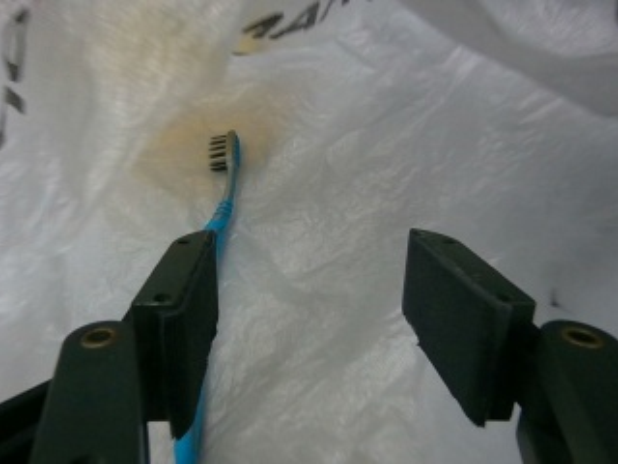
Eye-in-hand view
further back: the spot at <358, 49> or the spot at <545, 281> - The spot at <358, 49>
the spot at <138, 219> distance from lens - 23 centimeters
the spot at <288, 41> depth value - 32 centimeters
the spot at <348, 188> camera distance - 24 centimeters
